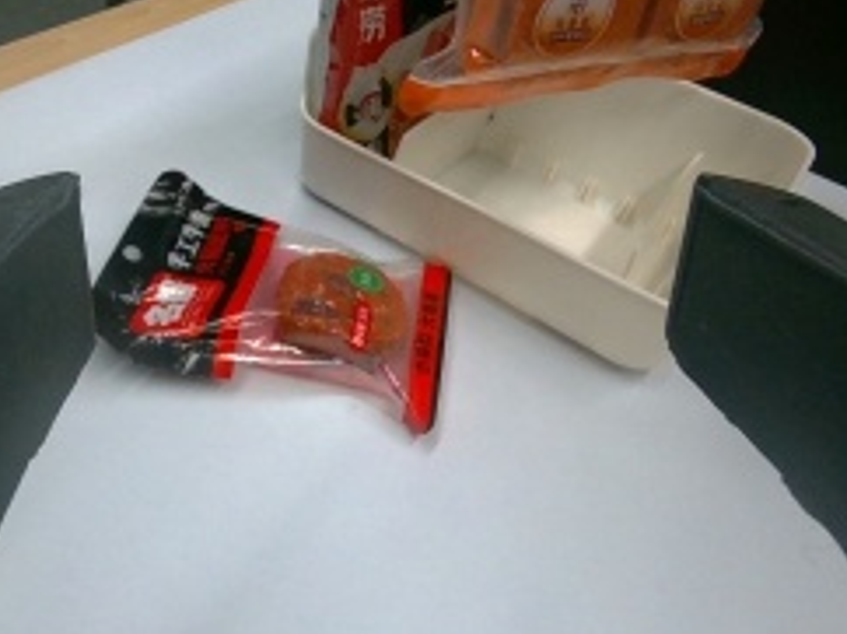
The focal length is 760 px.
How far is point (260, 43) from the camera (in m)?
0.562
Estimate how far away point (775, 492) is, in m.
0.322
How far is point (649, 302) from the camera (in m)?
0.324
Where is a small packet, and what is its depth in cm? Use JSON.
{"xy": [225, 292], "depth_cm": 33.4}
